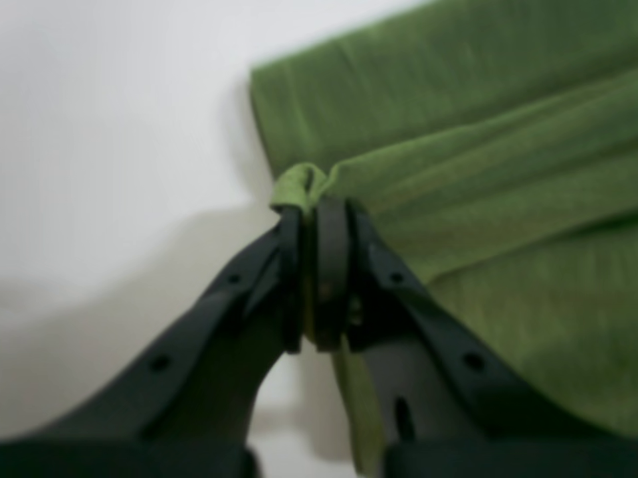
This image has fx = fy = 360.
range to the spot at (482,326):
13.6 centimetres.
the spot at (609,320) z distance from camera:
12.6 centimetres.
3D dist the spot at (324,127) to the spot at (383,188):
3.4 centimetres.
